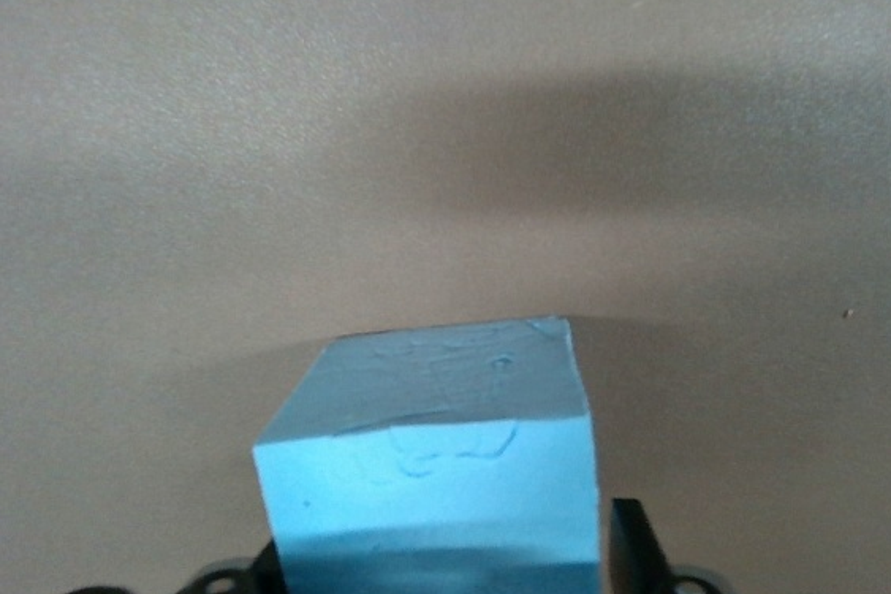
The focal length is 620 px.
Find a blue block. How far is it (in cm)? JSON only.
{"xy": [436, 482], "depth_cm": 10.5}
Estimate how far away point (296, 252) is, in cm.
15.2
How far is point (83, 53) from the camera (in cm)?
13.8
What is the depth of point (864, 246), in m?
0.155
